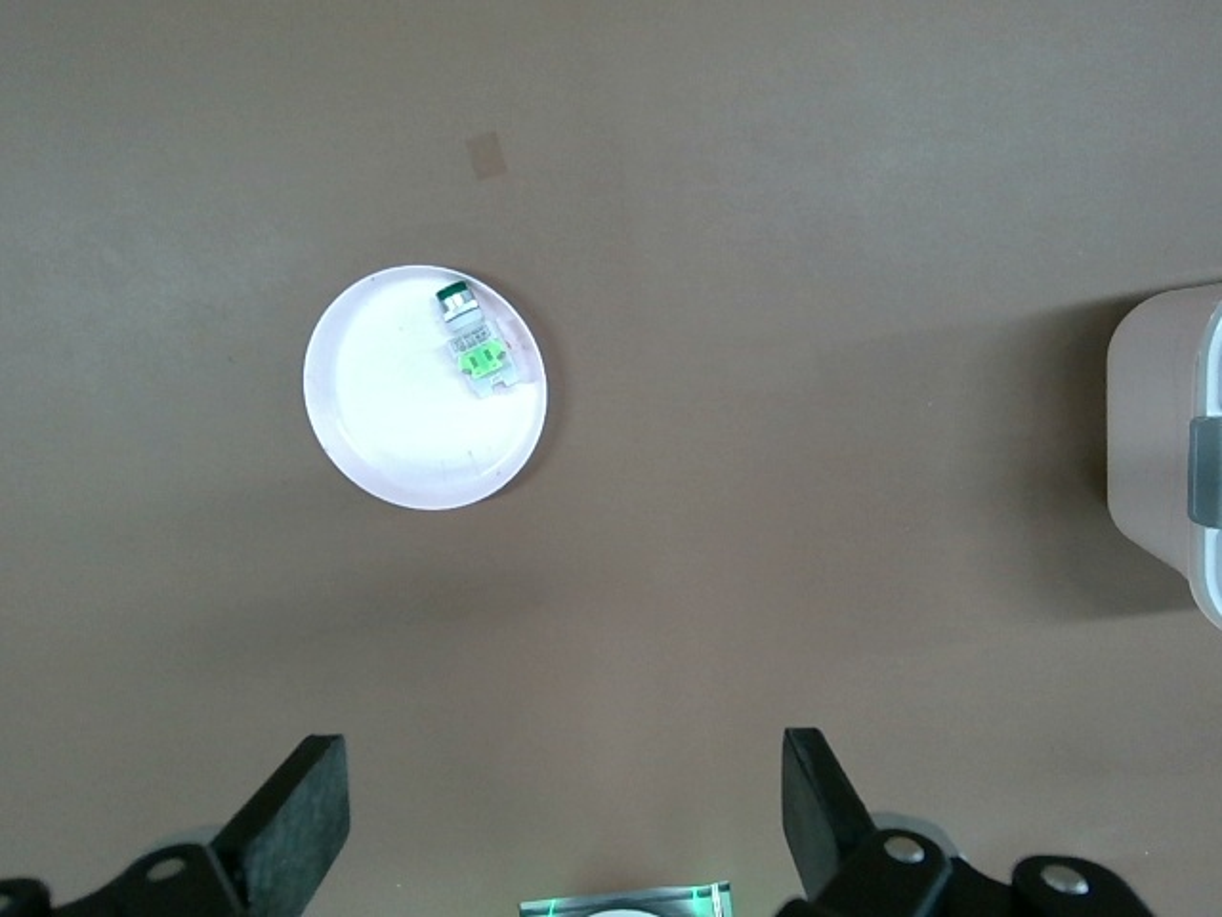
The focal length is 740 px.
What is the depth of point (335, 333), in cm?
55.7
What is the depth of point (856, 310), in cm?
55.2
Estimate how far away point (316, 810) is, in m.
0.134
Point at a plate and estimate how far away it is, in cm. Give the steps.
Pixel: (401, 421)
Endpoints: (424, 266), (424, 509)
Apparent size = 509 − 266 = 243 px
Real size ≈ 18.5 cm
Distance from the camera = focal length × real size ÷ apparent size = 740 × 18.5 ÷ 243 = 56.3 cm
